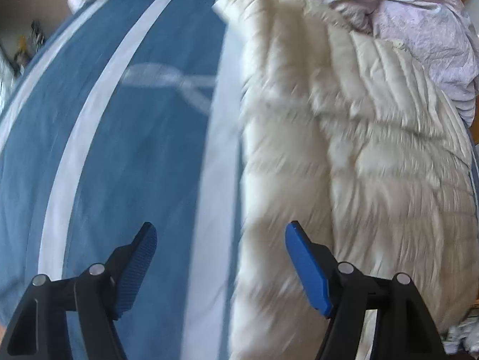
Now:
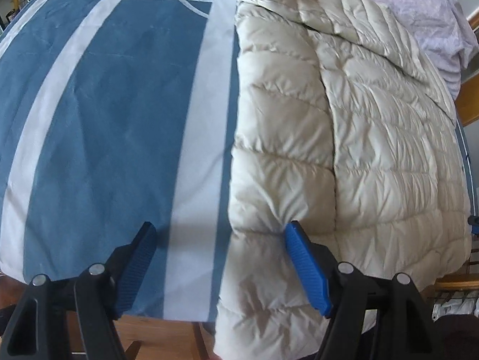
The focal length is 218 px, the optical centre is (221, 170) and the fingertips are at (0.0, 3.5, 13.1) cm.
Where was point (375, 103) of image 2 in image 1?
[385, 202]
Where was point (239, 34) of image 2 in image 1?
[244, 142]
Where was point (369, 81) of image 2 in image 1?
[383, 172]
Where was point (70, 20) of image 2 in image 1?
[66, 111]
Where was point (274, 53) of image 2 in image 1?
[281, 174]
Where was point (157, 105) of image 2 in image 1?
[163, 237]
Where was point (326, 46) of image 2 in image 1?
[339, 139]
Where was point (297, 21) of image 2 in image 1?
[308, 114]
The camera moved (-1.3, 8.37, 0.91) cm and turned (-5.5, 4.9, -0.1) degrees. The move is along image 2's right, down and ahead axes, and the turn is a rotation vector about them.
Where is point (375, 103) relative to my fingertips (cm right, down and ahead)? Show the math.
Match in image 1: (385, 202)
Lens distortion: too large to triangulate
Depth ≈ 18.5 cm
Right of the camera ≈ 16.7 cm
Down from the camera ≈ -7.3 cm
From the fingertips = (right, down, depth) − fingertips = (16.7, -7.3, 18.5) − (0.0, 3.5, 13.1) = (16.7, -10.8, 5.4) cm
Between the fingers? no
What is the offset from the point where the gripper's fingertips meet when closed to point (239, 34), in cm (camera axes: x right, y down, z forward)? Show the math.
Match in image 1: (244, 142)
Lens distortion: too large to triangulate
Depth ≈ 17.3 cm
Right of the camera ≈ 1.7 cm
Down from the camera ≈ -12.6 cm
From the fingertips = (right, down, depth) − fingertips = (1.7, -12.6, 17.3) − (0.0, 3.5, 13.1) = (1.7, -16.1, 4.2) cm
Between the fingers? no
